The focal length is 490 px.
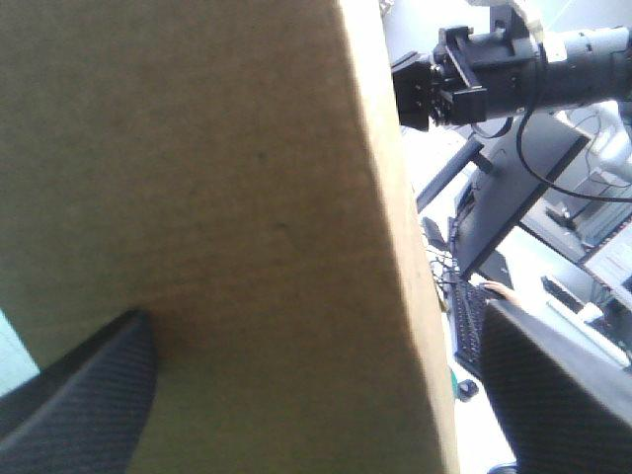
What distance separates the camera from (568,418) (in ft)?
0.27

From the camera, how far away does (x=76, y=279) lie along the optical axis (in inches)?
4.41

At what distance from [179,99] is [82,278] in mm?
48

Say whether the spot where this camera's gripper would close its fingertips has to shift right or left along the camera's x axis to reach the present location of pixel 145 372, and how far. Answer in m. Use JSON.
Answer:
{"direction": "left", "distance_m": 0.039}

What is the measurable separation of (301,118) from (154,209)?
38mm

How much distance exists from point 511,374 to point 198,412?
7.4 cm

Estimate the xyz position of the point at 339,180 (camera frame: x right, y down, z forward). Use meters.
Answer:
(0.005, -0.007, 0.098)

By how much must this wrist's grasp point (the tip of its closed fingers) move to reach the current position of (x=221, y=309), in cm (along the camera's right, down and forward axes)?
(-2.2, -0.9, -0.8)

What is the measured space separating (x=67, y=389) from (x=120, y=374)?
1.8 cm

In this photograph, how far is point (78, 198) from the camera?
0.10 meters

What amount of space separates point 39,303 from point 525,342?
0.11 m

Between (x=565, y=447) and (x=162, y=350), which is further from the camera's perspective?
(x=162, y=350)

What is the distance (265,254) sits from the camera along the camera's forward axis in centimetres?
10.5

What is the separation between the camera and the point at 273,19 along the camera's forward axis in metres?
0.09

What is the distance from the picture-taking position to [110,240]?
0.11 metres

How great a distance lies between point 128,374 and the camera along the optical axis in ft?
0.34

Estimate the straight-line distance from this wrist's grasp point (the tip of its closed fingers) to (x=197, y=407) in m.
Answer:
0.04

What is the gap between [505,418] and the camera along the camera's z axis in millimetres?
107

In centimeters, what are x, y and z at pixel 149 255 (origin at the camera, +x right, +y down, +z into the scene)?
(-3.6, 0.9, 10.8)

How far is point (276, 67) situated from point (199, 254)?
43mm

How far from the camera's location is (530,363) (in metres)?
0.10

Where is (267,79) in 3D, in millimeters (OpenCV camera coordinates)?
(-8, -25, 92)
